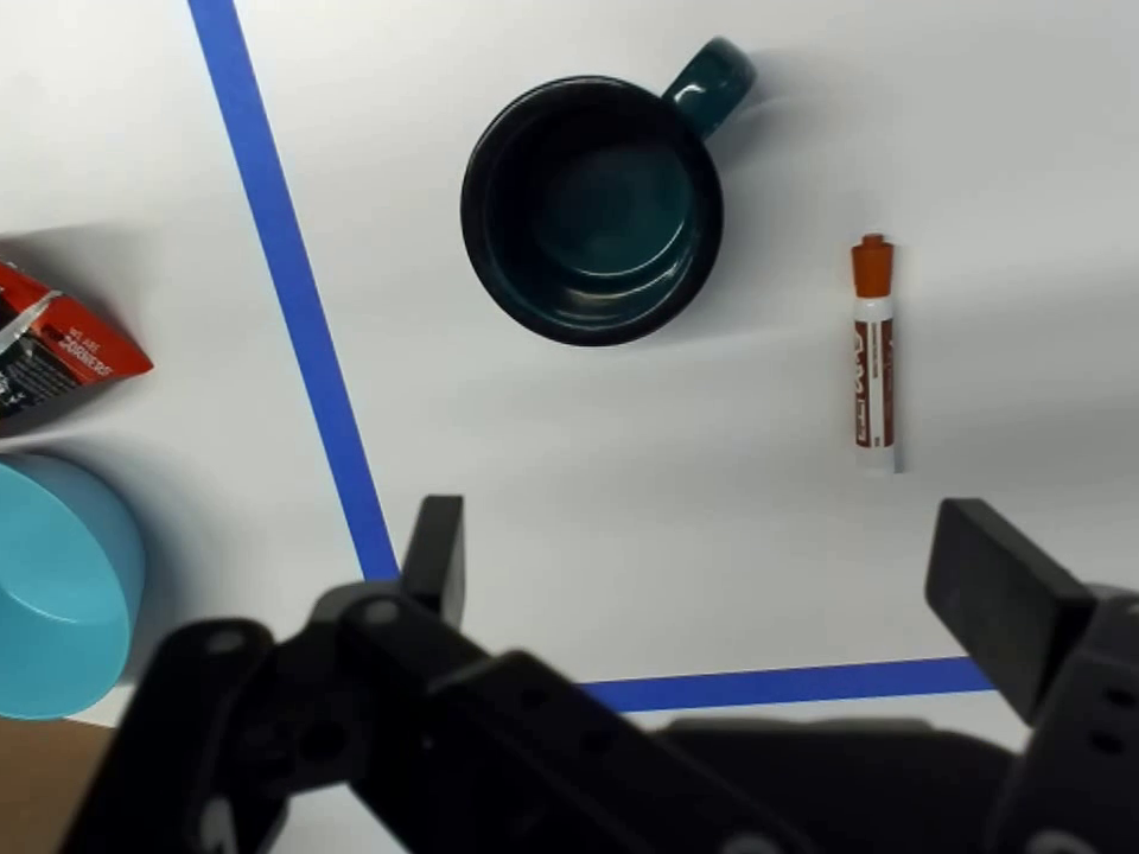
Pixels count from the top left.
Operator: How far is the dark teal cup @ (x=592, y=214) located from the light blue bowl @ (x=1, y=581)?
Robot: 45.9 cm
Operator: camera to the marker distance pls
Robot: 42.3 cm
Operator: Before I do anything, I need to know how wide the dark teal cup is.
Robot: 10.0 cm
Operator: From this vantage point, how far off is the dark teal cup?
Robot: 42.2 cm
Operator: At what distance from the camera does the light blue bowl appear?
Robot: 57.7 cm
